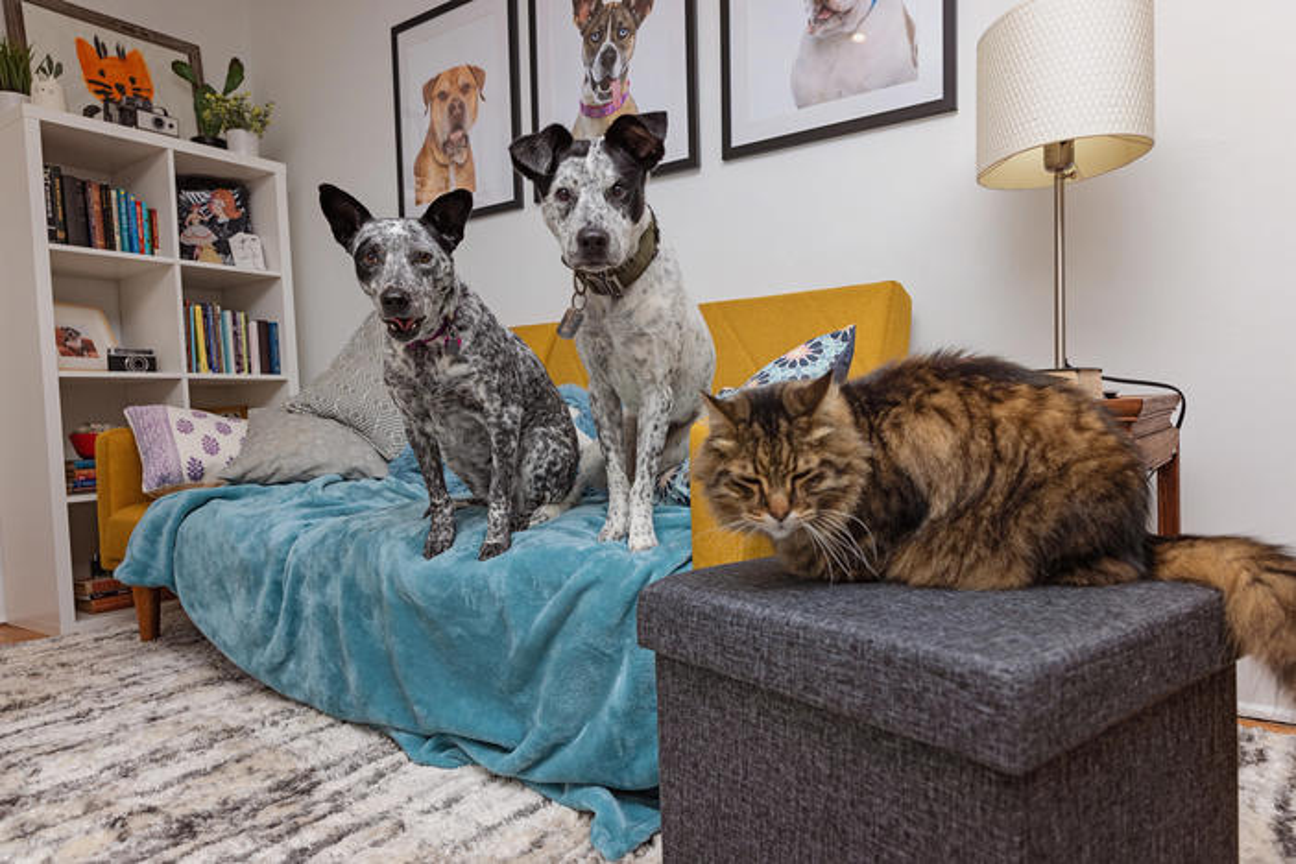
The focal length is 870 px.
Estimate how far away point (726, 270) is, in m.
2.021
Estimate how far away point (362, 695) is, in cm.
142.8
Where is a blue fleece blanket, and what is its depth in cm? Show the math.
Pixel: (432, 632)
Edge pixels: (144, 521), (654, 715)
Size in the image = √((654 − 144)² + (715 − 521)²) = 546 px
Actual size ≈ 84.8 cm
Distance = focal length × actual size ÷ size in the image = 870 × 84.8 ÷ 546 = 135.1 cm
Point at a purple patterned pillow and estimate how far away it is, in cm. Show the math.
Pixel: (183, 445)
Edge pixels: (135, 444), (240, 445)
Size in the image = √((240 − 135)² + (445 − 444)²) = 105 px
Actual size ≈ 24.1 cm
Distance = focal length × actual size ÷ size in the image = 870 × 24.1 ÷ 105 = 199.7 cm
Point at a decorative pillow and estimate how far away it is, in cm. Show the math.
Pixel: (772, 373)
Edge pixels: (658, 492), (853, 325)
Size in the image = √((853 − 658)² + (492 − 325)²) = 257 px
Actual size ≈ 38.4 cm
Distance = focal length × actual size ÷ size in the image = 870 × 38.4 ÷ 257 = 130.0 cm
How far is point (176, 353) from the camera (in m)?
2.434
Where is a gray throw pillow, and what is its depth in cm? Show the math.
Pixel: (301, 451)
Edge pixels: (239, 451), (381, 456)
Size in the image = √((381 − 239)² + (456 − 451)²) = 142 px
Actual size ≈ 32.9 cm
Distance = focal length × actual size ÷ size in the image = 870 × 32.9 ÷ 142 = 201.6 cm
